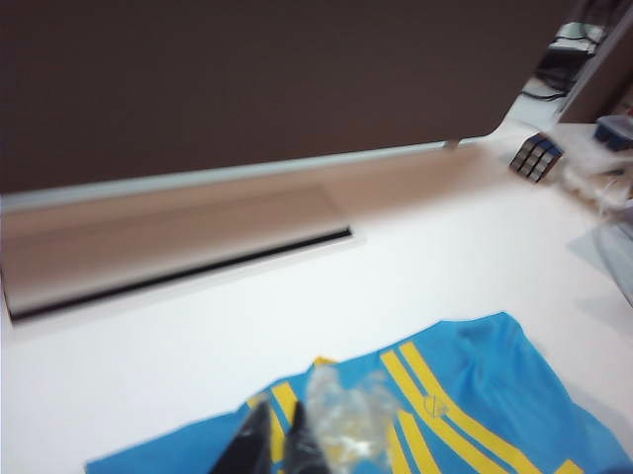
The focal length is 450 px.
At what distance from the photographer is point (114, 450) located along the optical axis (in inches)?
12.97

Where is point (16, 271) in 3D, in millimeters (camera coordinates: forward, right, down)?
(402, -275, 29)

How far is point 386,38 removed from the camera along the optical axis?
499 millimetres

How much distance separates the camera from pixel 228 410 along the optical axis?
37.2 cm

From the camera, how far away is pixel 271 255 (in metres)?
0.502

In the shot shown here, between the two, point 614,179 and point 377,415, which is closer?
point 377,415

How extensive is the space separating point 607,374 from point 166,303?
49.6cm

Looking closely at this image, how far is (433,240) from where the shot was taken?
1.981ft

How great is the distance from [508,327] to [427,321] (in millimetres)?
91

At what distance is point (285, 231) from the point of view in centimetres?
53.3

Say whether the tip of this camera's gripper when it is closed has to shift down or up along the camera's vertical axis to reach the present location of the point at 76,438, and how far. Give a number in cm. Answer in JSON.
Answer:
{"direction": "down", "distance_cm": 10.9}

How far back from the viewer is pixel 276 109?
0.511m

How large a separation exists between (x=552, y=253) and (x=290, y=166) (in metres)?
0.402

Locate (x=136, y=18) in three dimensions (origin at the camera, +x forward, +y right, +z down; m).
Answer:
(0.356, -0.148, -0.174)

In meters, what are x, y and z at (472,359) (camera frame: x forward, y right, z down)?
(0.458, 0.150, 0.124)

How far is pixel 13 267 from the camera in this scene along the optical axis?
1.326 feet

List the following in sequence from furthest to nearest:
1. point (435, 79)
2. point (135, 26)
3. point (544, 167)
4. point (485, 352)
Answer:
1. point (544, 167)
2. point (435, 79)
3. point (485, 352)
4. point (135, 26)

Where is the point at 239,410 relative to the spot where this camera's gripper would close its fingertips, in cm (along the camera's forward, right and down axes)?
(26.8, -5.9, 10.1)

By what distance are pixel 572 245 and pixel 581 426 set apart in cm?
34.8

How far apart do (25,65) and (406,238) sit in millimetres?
438

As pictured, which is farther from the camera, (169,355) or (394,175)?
(394,175)

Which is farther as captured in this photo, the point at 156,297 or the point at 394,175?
the point at 394,175

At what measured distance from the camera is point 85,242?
0.444 metres

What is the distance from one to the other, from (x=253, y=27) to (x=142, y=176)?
205mm

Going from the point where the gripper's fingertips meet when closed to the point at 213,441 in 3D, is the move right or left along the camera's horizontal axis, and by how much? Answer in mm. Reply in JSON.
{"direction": "left", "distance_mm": 75}

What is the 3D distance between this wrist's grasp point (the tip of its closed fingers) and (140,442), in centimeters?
29.5

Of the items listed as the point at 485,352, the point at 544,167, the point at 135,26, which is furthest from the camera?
the point at 544,167
